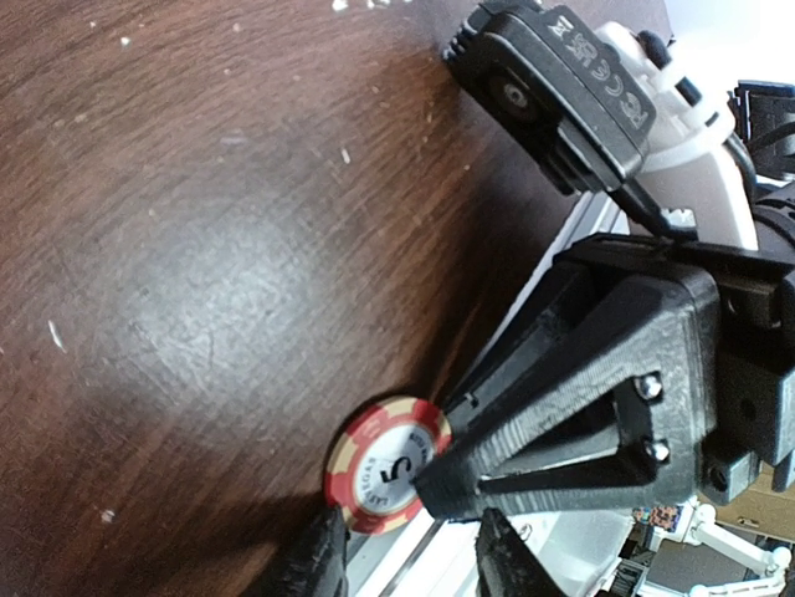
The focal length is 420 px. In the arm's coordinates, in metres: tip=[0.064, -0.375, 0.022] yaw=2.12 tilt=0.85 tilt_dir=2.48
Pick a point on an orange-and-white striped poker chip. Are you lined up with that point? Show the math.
Orange-and-white striped poker chip: pixel (388, 444)
Going straight down, the gripper lands at: (379, 508)
Offset right in the picture ~ 0.003 m
Offset up in the picture ~ 0.019 m
Picture right, in the arm's axes = (cos(yaw), sin(yaw)) = (cos(2.12), sin(2.12)) = (-0.522, 0.853)
Picture up, in the arm's axes = (-sin(yaw), cos(yaw)) = (-0.853, -0.522)
Move = offset right * picture right + offset up * picture up = 0.003 * (-0.522, 0.853) + 0.019 * (-0.853, -0.522) = (-0.018, -0.007) m
New position = tip + move = (0.064, -0.375) + (-0.018, -0.007) = (0.046, -0.382) m
Distance to move = sqrt((-0.018)**2 + (-0.007)**2) = 0.019 m
Lined up (within 0.02 m)? 0.019 < 0.02, so yes
